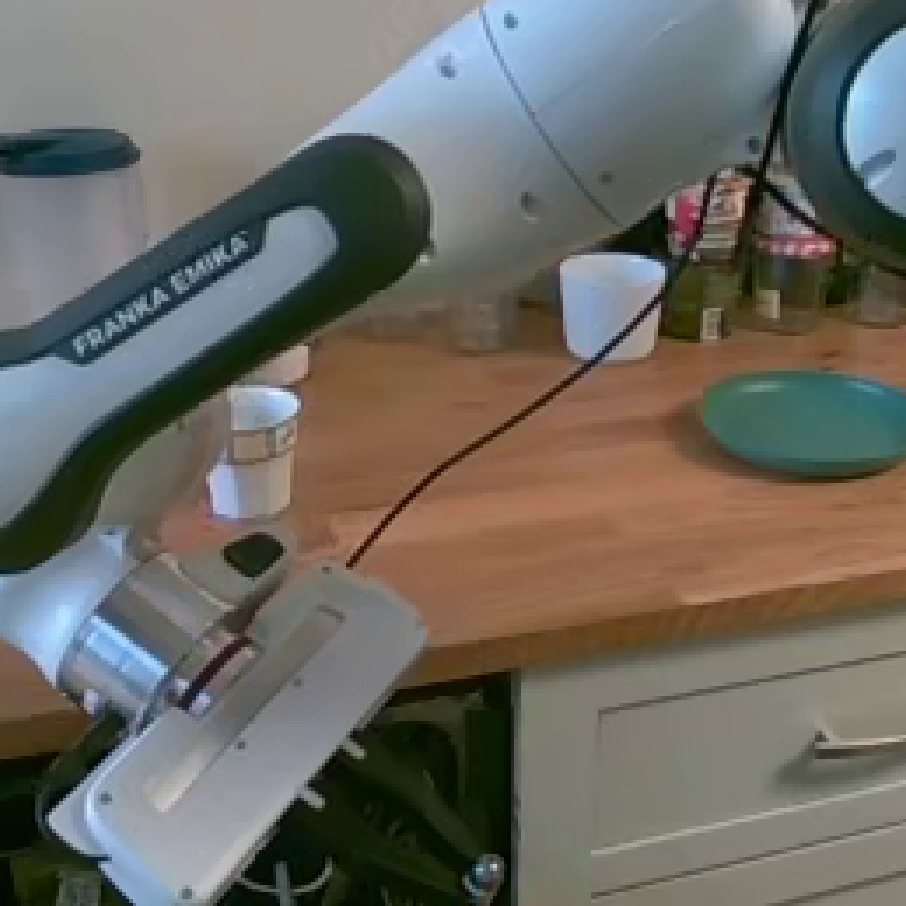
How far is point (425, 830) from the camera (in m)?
0.665
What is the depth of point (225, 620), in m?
0.682
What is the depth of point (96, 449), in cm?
55.6
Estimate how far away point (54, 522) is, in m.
0.566
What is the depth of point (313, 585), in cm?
71.9
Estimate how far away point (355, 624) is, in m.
0.716
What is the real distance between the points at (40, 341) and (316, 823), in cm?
26.0
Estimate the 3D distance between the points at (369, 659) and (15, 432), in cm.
22.9
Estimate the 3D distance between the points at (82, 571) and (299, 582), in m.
0.109
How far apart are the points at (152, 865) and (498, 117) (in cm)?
35.1
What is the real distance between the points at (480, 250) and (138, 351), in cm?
14.2
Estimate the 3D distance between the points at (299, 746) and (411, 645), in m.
0.087
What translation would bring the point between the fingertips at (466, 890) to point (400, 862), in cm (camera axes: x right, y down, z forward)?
-3.1, -1.7, -1.3
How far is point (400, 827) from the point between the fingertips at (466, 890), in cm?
4.3
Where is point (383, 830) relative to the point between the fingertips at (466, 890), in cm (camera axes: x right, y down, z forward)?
-4.0, -3.0, -0.6
